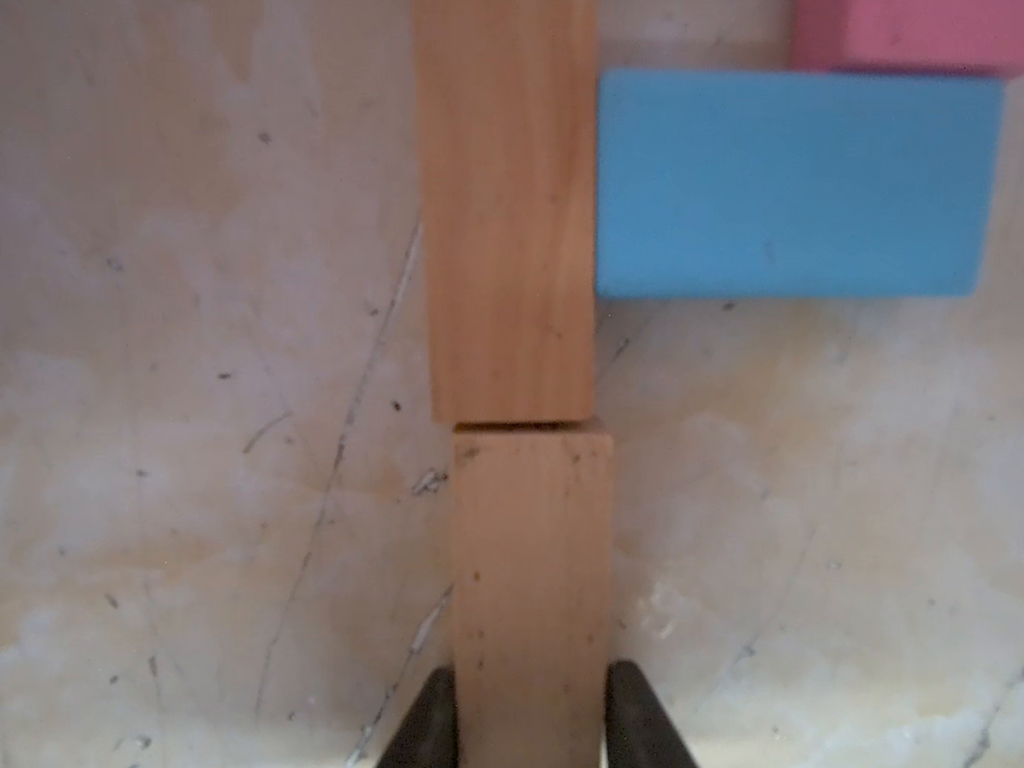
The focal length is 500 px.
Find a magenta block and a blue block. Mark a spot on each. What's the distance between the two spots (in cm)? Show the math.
Magenta block: at (877, 18), depth ≈ 6.7 cm
Blue block: at (778, 182), depth ≈ 7.0 cm
Offset in the image plane ≈ 2.2 cm
Depth offset = 7.0 − 6.7 = 0.3 cm
Distance = √(offset in the image plane² + depth offset²) = √(2.2² + 0.3²) = 2.2 cm
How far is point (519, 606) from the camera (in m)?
0.079
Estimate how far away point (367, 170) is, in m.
0.080
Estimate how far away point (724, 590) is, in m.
0.097
